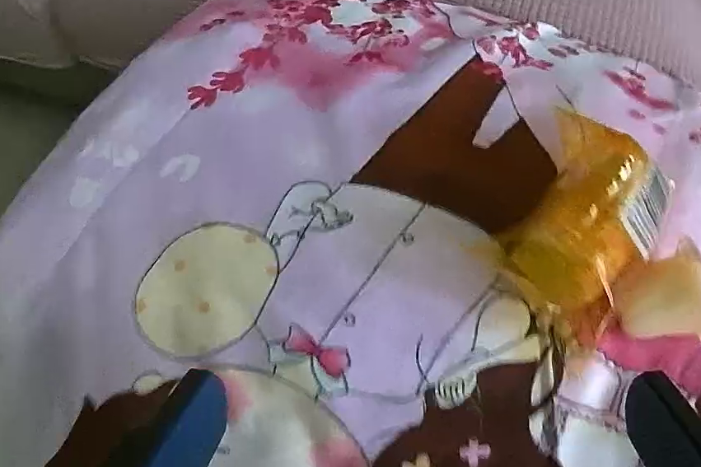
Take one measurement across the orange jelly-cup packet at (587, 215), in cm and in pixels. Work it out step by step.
True size ≈ 8.5 cm
Edges: (540, 318), (626, 134)
Size in pixels = √((626 - 540)² + (318 - 134)²) = 203 px
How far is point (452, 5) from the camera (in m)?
0.328
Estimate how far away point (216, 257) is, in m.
0.206
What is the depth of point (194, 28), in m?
0.301
